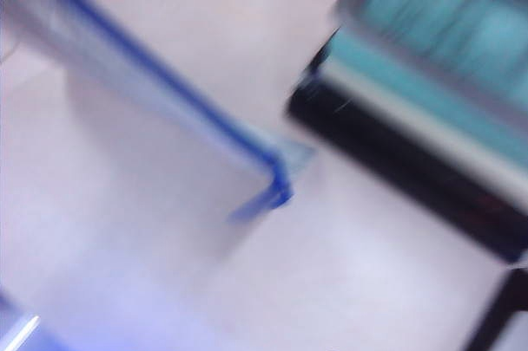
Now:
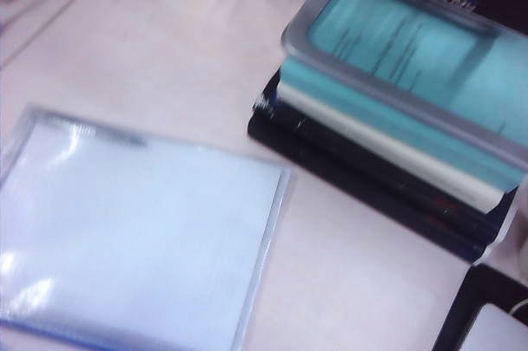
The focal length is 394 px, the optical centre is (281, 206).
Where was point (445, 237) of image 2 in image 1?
[484, 237]
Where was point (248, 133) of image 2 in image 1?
[287, 111]
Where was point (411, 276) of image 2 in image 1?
[443, 273]
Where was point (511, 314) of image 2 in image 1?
out of view
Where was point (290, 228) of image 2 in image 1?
[321, 212]
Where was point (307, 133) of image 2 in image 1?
[349, 114]
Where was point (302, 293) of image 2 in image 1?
[329, 280]
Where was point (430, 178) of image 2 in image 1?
[477, 173]
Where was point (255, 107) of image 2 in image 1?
[297, 82]
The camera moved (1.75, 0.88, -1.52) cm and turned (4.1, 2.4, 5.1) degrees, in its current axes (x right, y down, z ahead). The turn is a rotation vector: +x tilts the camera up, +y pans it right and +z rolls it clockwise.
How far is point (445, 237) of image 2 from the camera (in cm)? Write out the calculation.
In image 1: (484, 237)
Lens distortion: small
With the camera's turn undone = (484, 237) rotated by (-4.1, -2.4, -5.1) degrees = (468, 247)
Shift in x = 468 - 445 = 23 px
Pixels from centre = 468 - 281 = 187 px
Depth = (focal length * move right - pixels from centre * move ahead) / shift = (394 * 1.75 - 187 * (-1.52)) / 23 = (689.5 - (-284.24)) / 23 = 973.74 / 23 = 42.3 cm
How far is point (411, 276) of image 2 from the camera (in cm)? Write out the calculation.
In image 1: (443, 273)
Lens distortion: small
With the camera's turn undone = (443, 273) rotated by (-4.1, -2.4, -5.1) degrees = (433, 287)
Shift in x = 433 - 411 = 22 px
Pixels from centre = 433 - 281 = 152 px
Depth = (focal length * move right - pixels from centre * move ahead) / shift = (394 * 1.75 - 152 * (-1.52)) / 22 = (689.5 - (-231.04)) / 22 = 920.54 / 22 = 41.8 cm
